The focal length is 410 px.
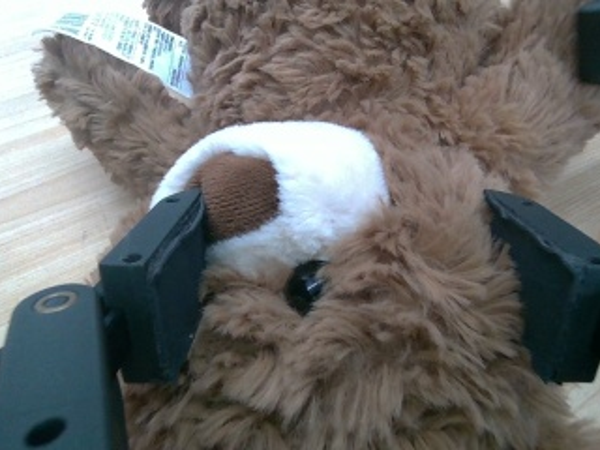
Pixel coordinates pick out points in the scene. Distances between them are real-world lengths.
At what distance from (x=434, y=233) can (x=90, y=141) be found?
14.8 centimetres

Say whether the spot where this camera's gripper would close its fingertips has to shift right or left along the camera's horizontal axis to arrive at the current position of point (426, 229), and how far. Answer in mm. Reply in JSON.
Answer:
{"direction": "right", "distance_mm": 18}

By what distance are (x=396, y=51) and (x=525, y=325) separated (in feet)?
0.252

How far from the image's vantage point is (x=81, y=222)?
0.197 meters

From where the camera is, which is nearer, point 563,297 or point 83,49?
point 563,297

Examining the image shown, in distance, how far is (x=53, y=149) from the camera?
0.220 metres

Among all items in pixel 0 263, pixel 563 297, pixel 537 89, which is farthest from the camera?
pixel 0 263

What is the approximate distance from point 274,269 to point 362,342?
0.026 metres

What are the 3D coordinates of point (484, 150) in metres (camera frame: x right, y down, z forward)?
(0.051, -0.020, 0.110)

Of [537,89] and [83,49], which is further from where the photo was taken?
[83,49]

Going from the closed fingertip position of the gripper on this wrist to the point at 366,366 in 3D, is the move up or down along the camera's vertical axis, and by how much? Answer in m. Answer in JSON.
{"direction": "down", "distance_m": 0.033}

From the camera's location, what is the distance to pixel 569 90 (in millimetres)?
124

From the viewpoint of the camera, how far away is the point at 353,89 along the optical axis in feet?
0.365

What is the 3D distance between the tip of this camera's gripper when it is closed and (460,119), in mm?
43

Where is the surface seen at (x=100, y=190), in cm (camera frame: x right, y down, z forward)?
(-9.9, -1.7, 20.6)

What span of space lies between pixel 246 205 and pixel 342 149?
0.085 ft

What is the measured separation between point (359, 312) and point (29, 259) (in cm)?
16.9

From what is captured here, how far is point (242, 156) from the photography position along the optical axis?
0.321 feet

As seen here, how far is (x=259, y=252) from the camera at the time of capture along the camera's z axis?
3.70 inches

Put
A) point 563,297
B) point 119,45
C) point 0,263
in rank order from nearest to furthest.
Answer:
point 563,297, point 119,45, point 0,263

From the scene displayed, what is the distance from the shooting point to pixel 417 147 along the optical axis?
103 mm

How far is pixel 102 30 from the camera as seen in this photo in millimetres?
158

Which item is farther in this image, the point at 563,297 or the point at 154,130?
the point at 154,130

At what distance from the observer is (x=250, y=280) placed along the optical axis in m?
0.094

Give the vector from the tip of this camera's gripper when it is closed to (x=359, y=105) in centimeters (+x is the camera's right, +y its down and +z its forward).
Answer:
(0.7, -2.8, 0.4)

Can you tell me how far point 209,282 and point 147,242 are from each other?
0.022m

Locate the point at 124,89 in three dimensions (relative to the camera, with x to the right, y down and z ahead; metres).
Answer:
(-0.065, -0.051, 0.155)
